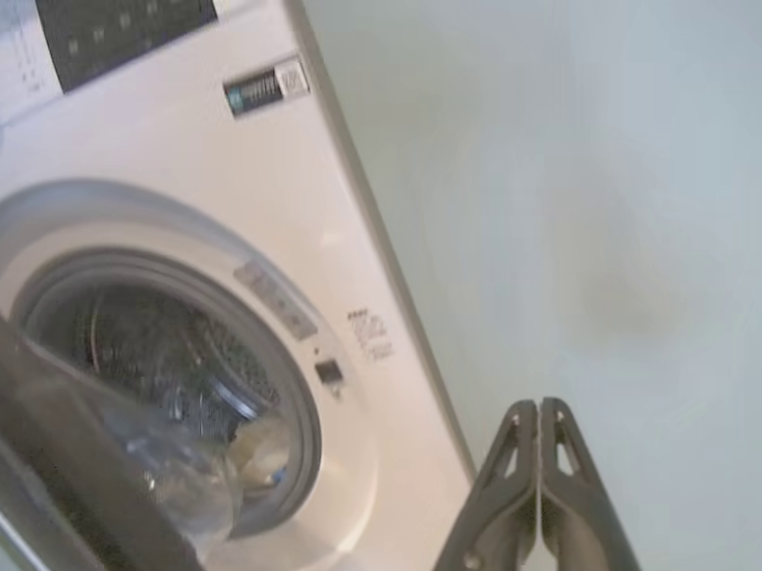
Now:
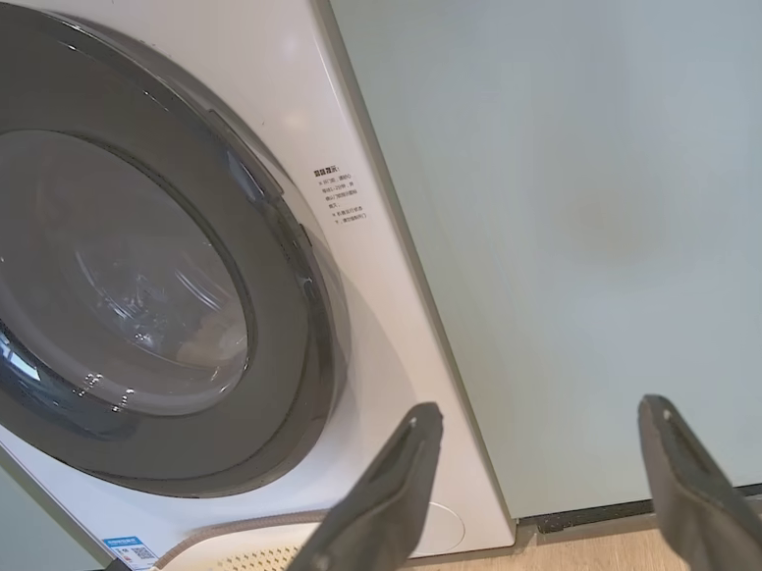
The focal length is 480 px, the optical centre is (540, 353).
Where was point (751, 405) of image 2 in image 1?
out of view
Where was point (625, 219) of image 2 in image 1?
[649, 345]
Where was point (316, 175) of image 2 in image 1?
[349, 317]
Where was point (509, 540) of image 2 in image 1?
out of view
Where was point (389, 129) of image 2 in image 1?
[417, 272]
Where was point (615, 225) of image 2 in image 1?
[638, 351]
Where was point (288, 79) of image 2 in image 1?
[323, 233]
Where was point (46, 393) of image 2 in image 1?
hidden
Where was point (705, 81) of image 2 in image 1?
[720, 218]
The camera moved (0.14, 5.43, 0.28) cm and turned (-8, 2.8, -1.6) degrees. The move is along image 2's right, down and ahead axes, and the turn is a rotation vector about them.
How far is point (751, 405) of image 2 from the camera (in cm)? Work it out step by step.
In image 1: out of view, so can't triangulate
Depth by eye ≈ 52.9 cm
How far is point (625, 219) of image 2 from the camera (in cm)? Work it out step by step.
In image 1: (649, 345)
Lens distortion: small
Corrected for the turn = (649, 345) rotated by (8, -2.8, 1.6) degrees = (627, 281)
Disparity in y = 281 - 219 = 62 px
Pixels from centre = 281 - 353 = -72 px
Depth = (focal length × move down - pixels from centre × move ahead) / disparity = (480 × 5.43 - (-72) × 0.28) / 62 = (2606.4 - (-20.16)) / 62 = 2626.56 / 62 = 42.4 cm
